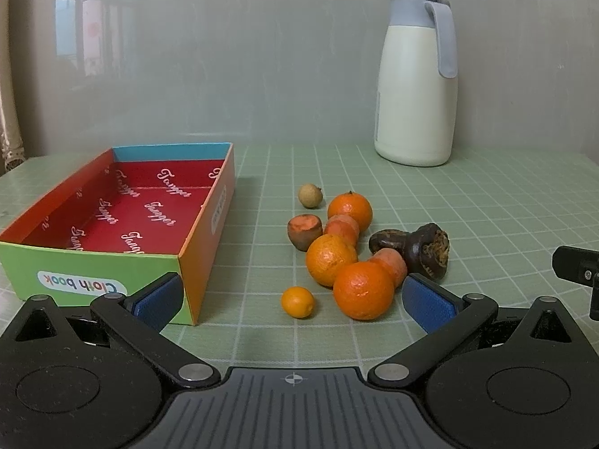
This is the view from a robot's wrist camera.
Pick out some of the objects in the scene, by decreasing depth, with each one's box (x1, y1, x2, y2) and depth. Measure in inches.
- orange fruit: [327, 191, 373, 232]; 12.1 in
- orange fruit: [324, 214, 359, 247]; 11.3 in
- brown chestnut: [368, 229, 408, 255]; 10.1 in
- orange fruit: [305, 234, 358, 288]; 9.4 in
- brown chestnut: [403, 223, 450, 280]; 9.2 in
- orange fruit: [368, 248, 408, 288]; 9.2 in
- orange fruit: [280, 287, 314, 318]; 8.5 in
- orange fruit: [333, 261, 395, 320]; 8.1 in

